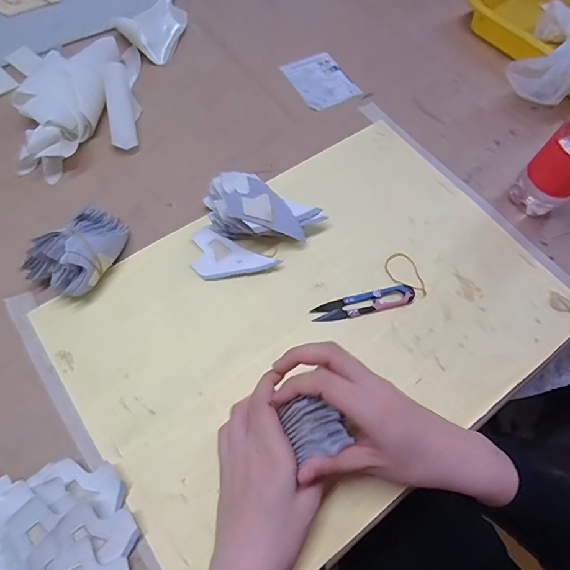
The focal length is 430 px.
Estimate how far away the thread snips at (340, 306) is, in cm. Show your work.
Edges: (310, 313), (414, 288)
Actual size ≈ 10.2 cm
Size in pixels = √((414 − 310)² + (313 − 288)²) = 107 px
Depth = focal length × actual size ÷ size in pixels = 430 × 10.2 ÷ 107 = 41.0 cm
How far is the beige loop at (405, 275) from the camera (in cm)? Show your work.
Edges: (391, 254), (424, 296)
Actual size ≈ 5.4 cm
Size in pixels = √((424 − 391)² + (296 − 254)²) = 53 px
Depth = focal length × actual size ÷ size in pixels = 430 × 5.4 ÷ 53 = 43.8 cm
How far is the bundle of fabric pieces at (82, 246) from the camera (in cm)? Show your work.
Edges: (100, 210), (40, 284)
Actual size ≈ 8.9 cm
Size in pixels = √((100 − 40)² + (284 − 210)²) = 95 px
Depth = focal length × actual size ÷ size in pixels = 430 × 8.9 ÷ 95 = 40.3 cm
